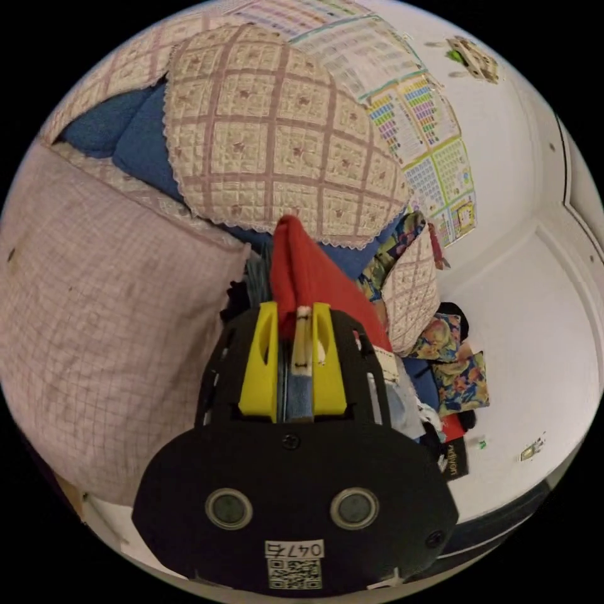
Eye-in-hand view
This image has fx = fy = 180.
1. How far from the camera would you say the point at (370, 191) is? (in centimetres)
55.7 cm.
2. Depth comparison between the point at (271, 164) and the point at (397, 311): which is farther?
The point at (397, 311).
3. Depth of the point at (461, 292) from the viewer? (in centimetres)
164.0 cm.
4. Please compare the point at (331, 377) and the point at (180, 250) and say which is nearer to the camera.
The point at (331, 377).
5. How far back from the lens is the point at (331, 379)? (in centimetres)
6.9 cm.
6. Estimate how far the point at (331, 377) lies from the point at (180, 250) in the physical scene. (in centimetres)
47.8 cm.
